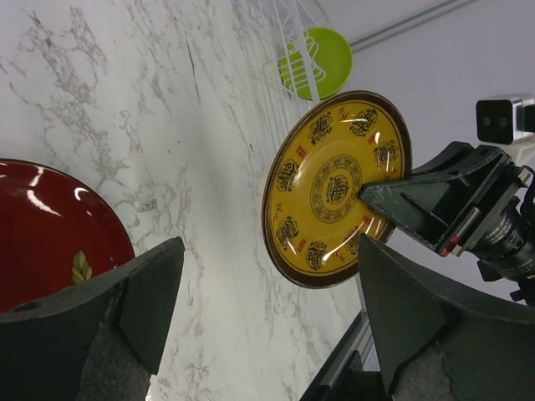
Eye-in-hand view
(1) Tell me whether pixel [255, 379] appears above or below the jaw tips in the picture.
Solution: In the picture, pixel [255, 379] is below the jaw tips.
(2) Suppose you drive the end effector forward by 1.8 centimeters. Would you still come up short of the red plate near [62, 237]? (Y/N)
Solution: Y
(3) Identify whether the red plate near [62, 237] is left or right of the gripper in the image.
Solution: I'd say left.
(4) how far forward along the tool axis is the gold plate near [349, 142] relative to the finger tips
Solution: 10.1 centimeters or so.
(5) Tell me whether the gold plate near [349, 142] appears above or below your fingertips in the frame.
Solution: The gold plate near [349, 142] appears above the fingertips in the frame.
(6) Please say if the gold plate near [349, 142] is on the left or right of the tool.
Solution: My answer: right.
